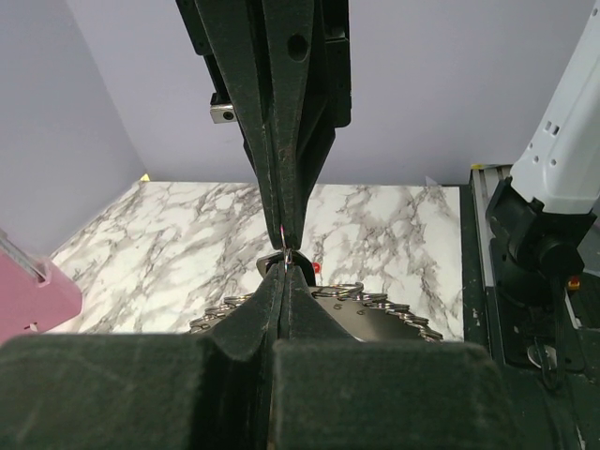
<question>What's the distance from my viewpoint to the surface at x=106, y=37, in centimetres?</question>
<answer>71.1</answer>
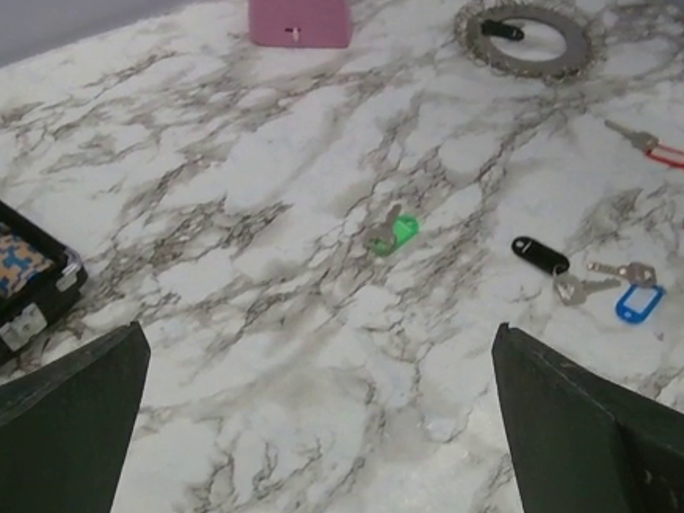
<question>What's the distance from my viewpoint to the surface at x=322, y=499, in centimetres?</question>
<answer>36.9</answer>
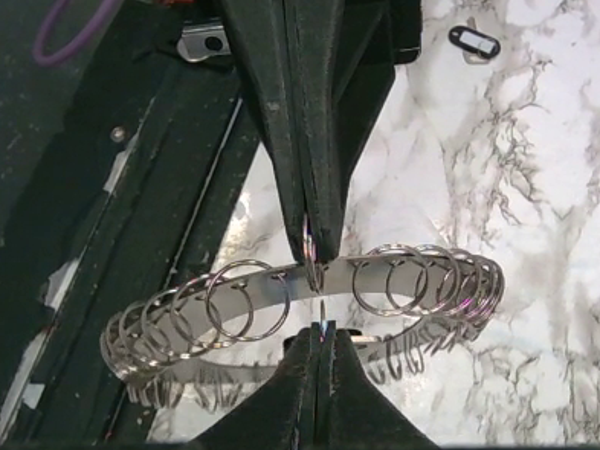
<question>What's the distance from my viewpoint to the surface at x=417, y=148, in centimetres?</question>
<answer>49.2</answer>
